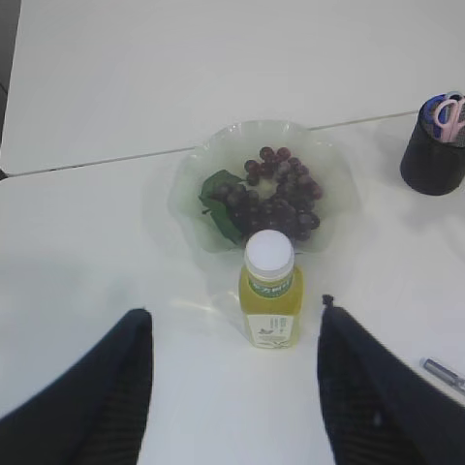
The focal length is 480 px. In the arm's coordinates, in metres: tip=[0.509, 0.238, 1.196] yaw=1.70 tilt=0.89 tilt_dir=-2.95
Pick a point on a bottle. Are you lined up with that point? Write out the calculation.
Bottle: at (271, 281)
Where the gripper would land, going straight down: (260, 459)
Error right in the picture ≈ 0.015 m
Error up in the picture ≈ 0.119 m
Picture right, in the arm's axes = (cos(yaw), sin(yaw)) = (cos(1.70), sin(1.70)) = (-0.129, 0.992)
Picture up, in the arm's axes = (-sin(yaw), cos(yaw)) = (-0.992, -0.129)
Move = error right × picture right + error up × picture up = 0.015 × (-0.129, 0.992) + 0.119 × (-0.992, -0.129) = (-0.120, 0.000) m
New position = tip + move = (0.509, 0.238) + (-0.120, 0.000) = (0.389, 0.238) m
Length of the move = √((-0.120)² + 0.000²) = 0.120 m
Lined up (within 0.02 m)? 0.120 ≥ 0.02, so no
